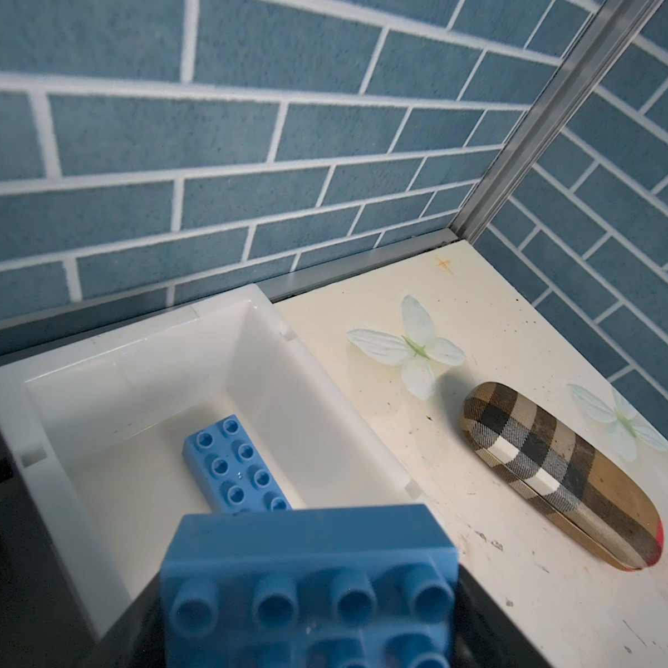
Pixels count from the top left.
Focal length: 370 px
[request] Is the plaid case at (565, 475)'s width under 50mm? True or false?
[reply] False.
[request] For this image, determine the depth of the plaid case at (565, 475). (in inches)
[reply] 10in, roughly.
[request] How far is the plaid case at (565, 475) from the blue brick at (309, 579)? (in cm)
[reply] My estimate is 27cm.
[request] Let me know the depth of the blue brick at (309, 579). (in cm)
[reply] Around 7cm.
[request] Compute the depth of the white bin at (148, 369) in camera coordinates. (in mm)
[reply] I'd estimate 174mm.
